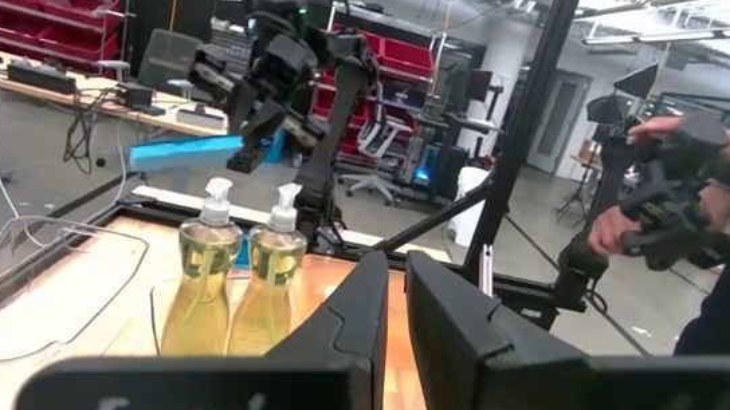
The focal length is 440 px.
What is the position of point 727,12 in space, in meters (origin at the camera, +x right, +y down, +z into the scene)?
(4.058, -2.154, 4.834)

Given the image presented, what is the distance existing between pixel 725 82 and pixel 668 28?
924 millimetres

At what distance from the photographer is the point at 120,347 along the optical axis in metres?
0.525

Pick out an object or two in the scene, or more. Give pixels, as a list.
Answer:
- person [718, 221]

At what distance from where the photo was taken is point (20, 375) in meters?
0.452

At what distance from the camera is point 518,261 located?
3577mm

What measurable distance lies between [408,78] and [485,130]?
0.959 metres

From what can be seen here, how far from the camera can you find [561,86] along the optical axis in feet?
17.690

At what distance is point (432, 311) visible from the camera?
8.1cm

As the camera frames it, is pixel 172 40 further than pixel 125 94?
Yes

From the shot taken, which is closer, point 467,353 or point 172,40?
point 467,353

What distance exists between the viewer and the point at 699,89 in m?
5.144

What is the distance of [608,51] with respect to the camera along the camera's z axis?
17.292ft

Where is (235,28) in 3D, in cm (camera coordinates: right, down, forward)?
(-138.5, -188.6, 457.8)

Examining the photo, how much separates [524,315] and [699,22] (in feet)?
19.028

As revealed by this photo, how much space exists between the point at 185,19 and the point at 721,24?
5.945 m

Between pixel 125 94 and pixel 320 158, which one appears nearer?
pixel 320 158

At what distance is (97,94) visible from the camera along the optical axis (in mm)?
1991
